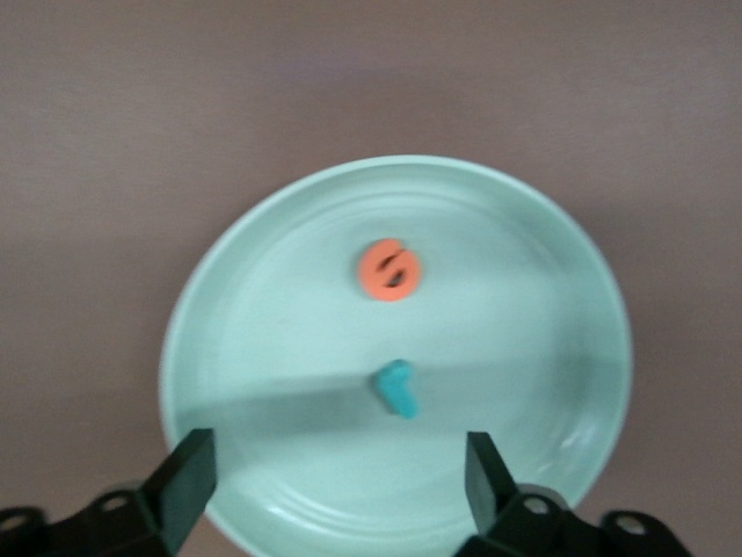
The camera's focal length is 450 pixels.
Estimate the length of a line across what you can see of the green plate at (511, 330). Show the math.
Physical span ≈ 19.5 cm
Opposite edges: (162, 356), (630, 356)
Span in pixels = 630 − 162 = 468 px
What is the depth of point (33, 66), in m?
0.18
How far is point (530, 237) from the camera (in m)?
0.19
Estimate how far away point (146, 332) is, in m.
0.20
